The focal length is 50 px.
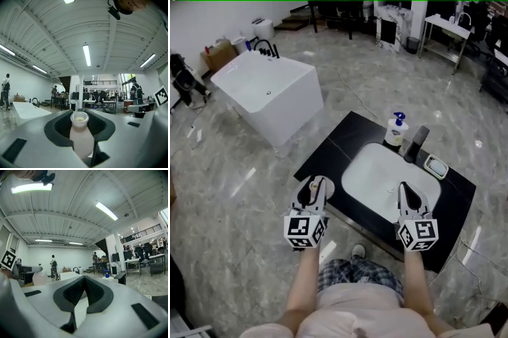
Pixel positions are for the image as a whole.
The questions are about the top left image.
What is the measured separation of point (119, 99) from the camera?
6.961 meters

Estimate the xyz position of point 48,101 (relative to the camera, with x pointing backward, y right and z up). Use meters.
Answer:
(-4.300, -3.640, -1.868)

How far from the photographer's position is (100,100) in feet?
11.593

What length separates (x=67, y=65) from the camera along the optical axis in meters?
3.114

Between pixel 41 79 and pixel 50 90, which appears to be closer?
pixel 41 79

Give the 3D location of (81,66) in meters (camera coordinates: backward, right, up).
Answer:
(-3.229, -0.154, 1.184)

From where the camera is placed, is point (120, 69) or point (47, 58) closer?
point (47, 58)

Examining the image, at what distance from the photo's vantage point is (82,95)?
3.423m

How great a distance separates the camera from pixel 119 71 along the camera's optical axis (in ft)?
10.879

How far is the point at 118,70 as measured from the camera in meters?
3.339

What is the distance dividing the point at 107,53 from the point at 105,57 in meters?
0.401

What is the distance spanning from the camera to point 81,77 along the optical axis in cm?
370.6

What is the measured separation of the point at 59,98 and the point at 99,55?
149.57 inches

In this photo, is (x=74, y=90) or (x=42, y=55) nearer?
(x=42, y=55)

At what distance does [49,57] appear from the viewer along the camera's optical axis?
7.103 feet

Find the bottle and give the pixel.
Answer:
[81,138]

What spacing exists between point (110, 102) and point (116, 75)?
7.260 meters

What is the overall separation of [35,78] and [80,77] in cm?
393.0
